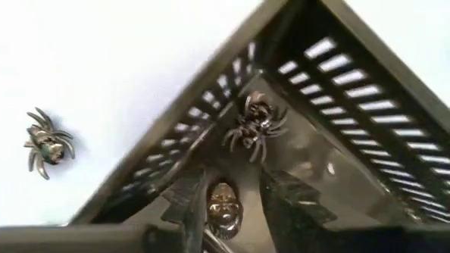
to line up with the dark spider, should the gripper go left or right?
a: right
b: left
a
From the gripper's point of view, is the little dark mask trinket at most 0.045m off center from its aim line?
a: No
b: Yes
b
The little dark mask trinket is the goal: which vertical direction on screen gets the dark spider there?
a: down
b: up
a
